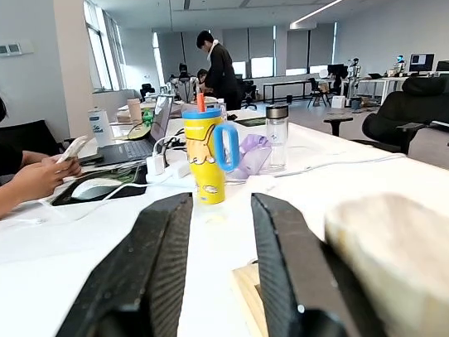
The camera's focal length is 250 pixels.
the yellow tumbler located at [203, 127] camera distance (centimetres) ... 50.8
